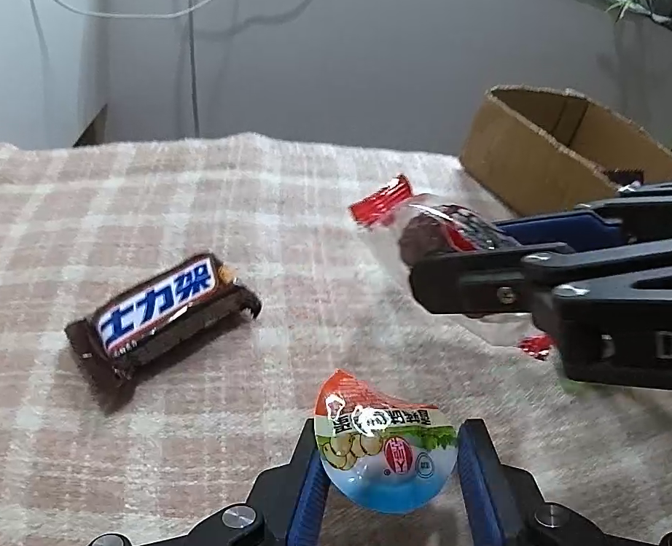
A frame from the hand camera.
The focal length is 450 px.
### Does the gap between the lens and point x=436, y=258 exceed 70 millimetres? Answer yes or no.
Yes.

### Measure how far point x=482, y=49 and point x=387, y=36 are from each other. Use millimetres.
Best guess: 154 millimetres.

### If I'm looking through this camera, how far away is point x=592, y=502, in millimetres?
Its depth is about 136 millimetres.

### 300 millimetres — is point x=576, y=461 closer than that to the camera? Answer yes or no.
Yes.

### What's the depth of point x=482, y=49 in this frame, in millimetres?
Depth: 625 millimetres.

### What's the as-the-crow-flies distance from point x=436, y=258 to point x=576, y=461, in millimetres?
Roughly 106 millimetres.

### Is point x=387, y=36 or point x=184, y=235 the nearer one?
Pretty sure it's point x=184, y=235.

### Checking: how far is point x=103, y=399 from my camera right now, in millimetres?
Approximately 145 millimetres.

